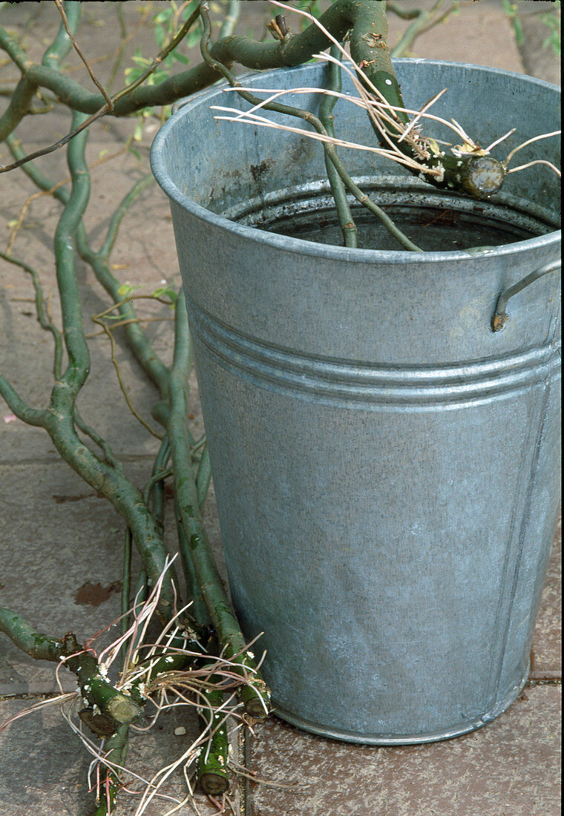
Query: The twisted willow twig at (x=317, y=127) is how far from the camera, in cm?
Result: 89.9 centimeters
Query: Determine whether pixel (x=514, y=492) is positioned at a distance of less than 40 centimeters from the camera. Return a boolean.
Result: False
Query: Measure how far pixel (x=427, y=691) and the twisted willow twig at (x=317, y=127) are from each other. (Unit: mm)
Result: 441 millimeters
